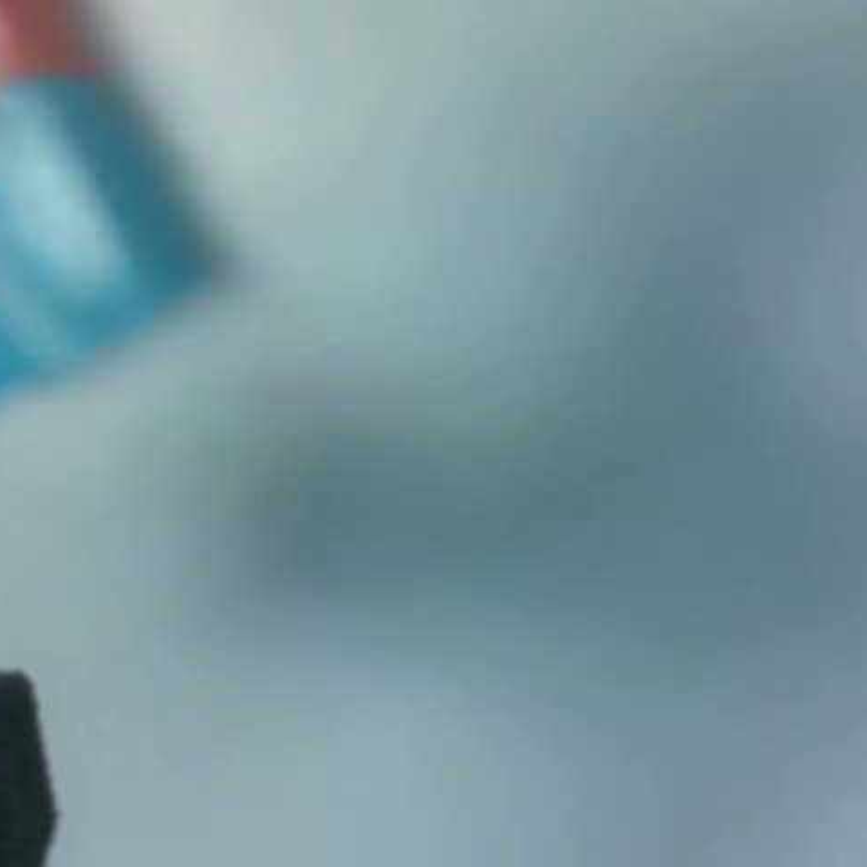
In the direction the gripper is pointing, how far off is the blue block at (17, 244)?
around 0.080 m

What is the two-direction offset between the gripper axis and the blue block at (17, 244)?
left: 0.069 m; up: 0.033 m

